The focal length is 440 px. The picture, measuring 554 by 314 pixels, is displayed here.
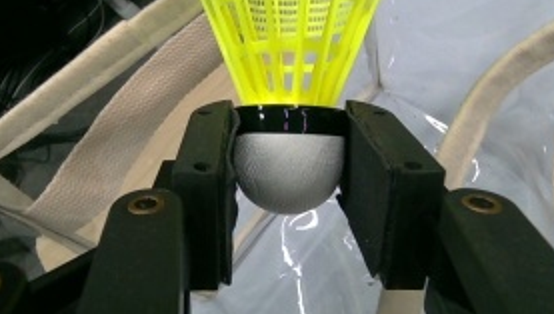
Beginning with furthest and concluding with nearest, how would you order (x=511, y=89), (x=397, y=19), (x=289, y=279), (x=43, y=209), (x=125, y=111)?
(x=397, y=19) → (x=289, y=279) → (x=125, y=111) → (x=43, y=209) → (x=511, y=89)

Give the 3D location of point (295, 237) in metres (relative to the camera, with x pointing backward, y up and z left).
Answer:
(-0.302, -0.055, -0.012)

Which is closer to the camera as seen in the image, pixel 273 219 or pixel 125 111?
pixel 125 111

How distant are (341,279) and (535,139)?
0.149m

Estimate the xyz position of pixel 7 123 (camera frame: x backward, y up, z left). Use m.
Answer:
(-0.128, 0.010, 0.083)

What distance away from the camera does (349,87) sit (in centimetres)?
33.6

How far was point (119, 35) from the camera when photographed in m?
0.127

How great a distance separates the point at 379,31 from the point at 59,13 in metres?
1.566

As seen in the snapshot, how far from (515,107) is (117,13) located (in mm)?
1528

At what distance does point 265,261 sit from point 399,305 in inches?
8.81

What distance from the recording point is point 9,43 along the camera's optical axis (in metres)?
1.445

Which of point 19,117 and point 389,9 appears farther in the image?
point 389,9

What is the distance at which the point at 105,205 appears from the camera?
0.175 m

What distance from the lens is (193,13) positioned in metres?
0.133

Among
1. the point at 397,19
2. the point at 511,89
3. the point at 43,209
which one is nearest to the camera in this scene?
the point at 511,89

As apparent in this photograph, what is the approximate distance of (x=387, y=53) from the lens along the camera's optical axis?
339mm

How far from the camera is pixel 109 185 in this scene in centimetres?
17.5

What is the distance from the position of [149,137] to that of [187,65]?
0.037 metres

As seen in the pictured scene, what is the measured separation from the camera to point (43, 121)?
132 millimetres

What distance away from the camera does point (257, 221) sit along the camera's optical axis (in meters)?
0.317

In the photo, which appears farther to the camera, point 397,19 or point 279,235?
point 397,19

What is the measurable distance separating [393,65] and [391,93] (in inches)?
1.01

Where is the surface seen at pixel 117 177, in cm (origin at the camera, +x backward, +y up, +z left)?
(-17.8, -0.8, 6.7)
